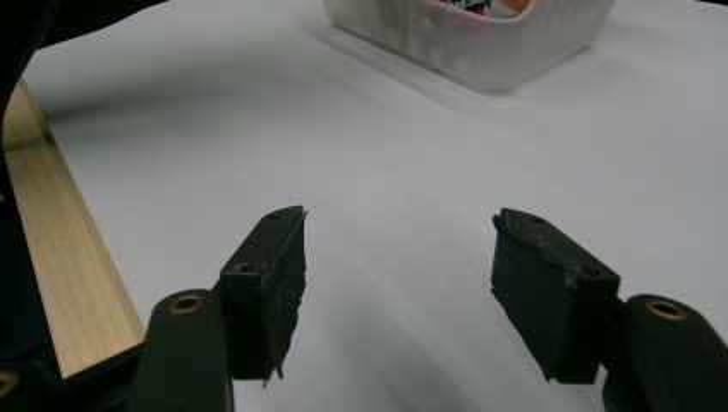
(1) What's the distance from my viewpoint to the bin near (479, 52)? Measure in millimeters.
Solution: 235 millimeters.
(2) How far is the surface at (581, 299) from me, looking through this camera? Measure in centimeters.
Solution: 6.8 centimeters.
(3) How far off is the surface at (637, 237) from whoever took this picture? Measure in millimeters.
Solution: 164 millimeters.
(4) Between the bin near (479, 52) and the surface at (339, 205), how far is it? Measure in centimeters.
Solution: 13.6 centimeters.
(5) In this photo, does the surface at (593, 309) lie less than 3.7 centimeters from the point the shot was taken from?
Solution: No.
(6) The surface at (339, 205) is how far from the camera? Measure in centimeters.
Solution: 19.3 centimeters.
